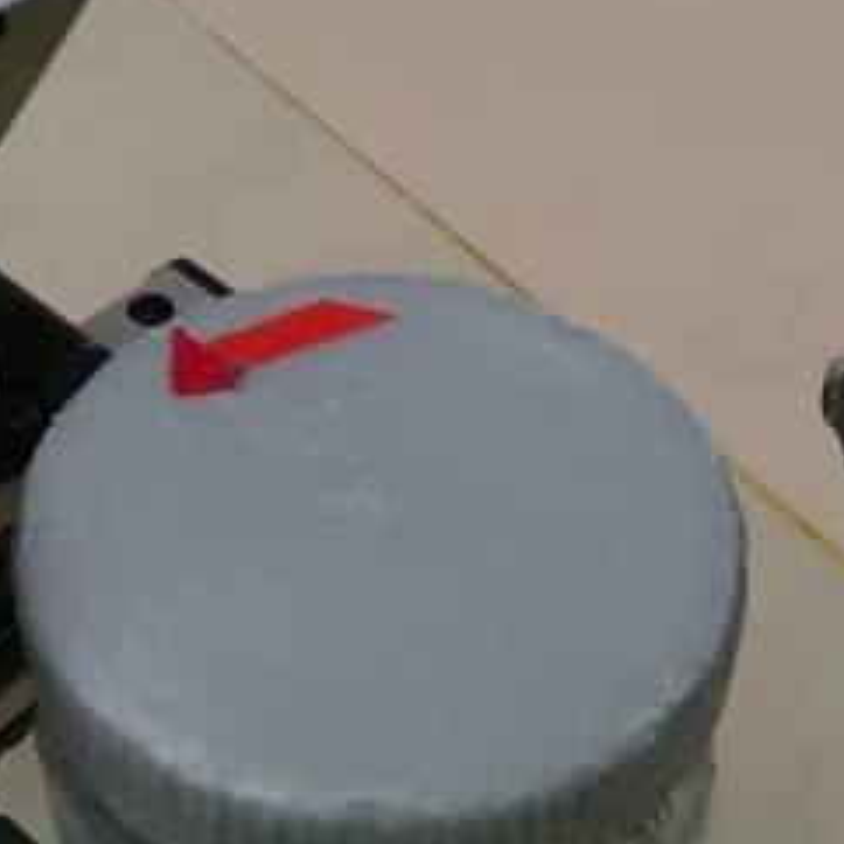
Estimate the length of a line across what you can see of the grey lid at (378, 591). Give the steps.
Real size ≈ 4.6 cm
Opposite edges: (19, 591), (744, 591)
Size in the image = 744 - 19 = 725 px
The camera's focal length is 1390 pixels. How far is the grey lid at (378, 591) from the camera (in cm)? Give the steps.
Distance from the camera = focal length · real size / size in the image = 1390 · 4.6 / 725 = 8.8 cm
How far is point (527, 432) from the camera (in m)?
0.094
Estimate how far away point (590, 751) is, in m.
0.077
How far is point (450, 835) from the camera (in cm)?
7.3
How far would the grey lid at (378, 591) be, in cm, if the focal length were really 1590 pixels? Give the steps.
Distance from the camera = focal length · real size / size in the image = 1590 · 4.6 / 725 = 10.1 cm
